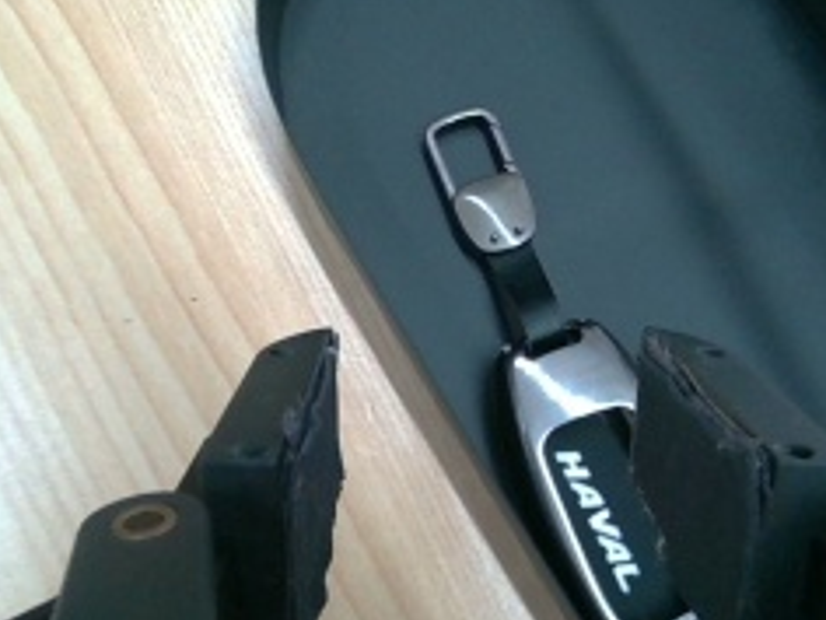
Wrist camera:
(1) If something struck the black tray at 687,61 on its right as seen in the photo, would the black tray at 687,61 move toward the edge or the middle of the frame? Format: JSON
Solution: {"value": "the middle"}
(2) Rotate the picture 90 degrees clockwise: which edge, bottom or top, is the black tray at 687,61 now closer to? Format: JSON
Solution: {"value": "bottom"}
